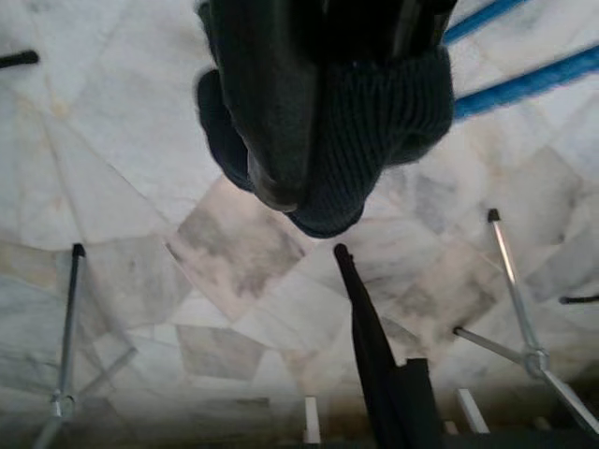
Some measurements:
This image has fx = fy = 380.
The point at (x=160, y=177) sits 86.4 centimeters from the camera.
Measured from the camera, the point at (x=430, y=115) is 6.1 centimeters away.
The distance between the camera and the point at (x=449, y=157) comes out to 89.1 centimeters.
